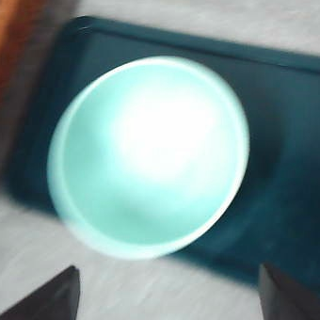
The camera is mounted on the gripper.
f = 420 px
Quick one: depth of the bowl at (148, 153)? Answer in cm. -> About 31.5 cm.
Work out whether pixel (243, 152) or pixel (32, 207) is the more distant one. -> Pixel (32, 207).
So how far away from us is pixel (307, 181) in this picture? Answer in cm. -> About 28.0 cm.
Say the depth of pixel (165, 96). Answer in cm. -> About 29.7 cm.
Would pixel (33, 219) be more than 70 cm from the camera in this shot? -> No.
Any idea how far pixel (33, 219) is from the bowl at (148, 153)? Answer in cm. -> About 10.5 cm.
